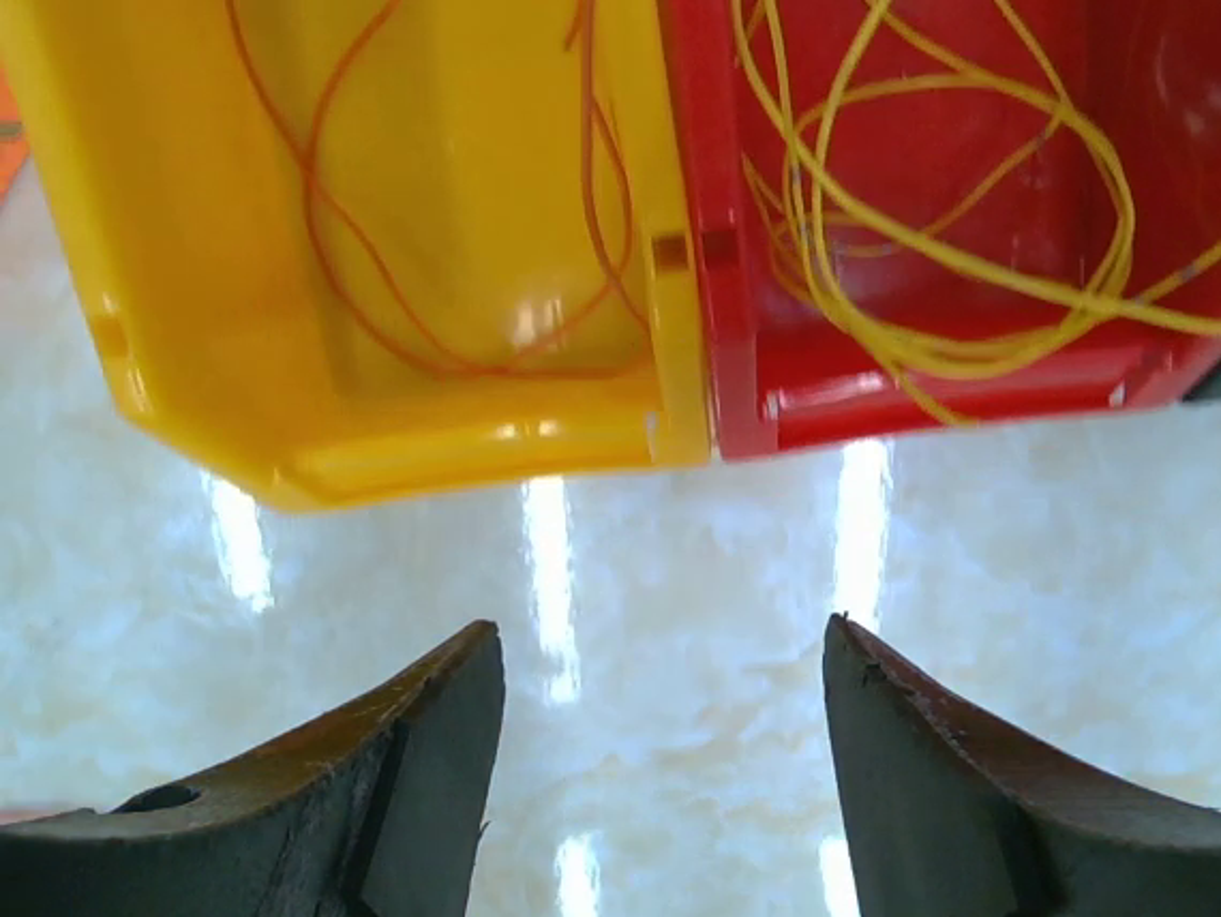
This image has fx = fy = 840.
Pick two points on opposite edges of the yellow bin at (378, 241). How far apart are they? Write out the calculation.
Physical size ~ 12.0 cm
Edge pixels: (71, 260), (686, 216)
Size in pixels = sqrt((686 - 71)**2 + (260 - 216)**2) = 617 px
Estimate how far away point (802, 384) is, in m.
0.203
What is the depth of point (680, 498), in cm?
26.0
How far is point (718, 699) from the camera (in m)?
0.284
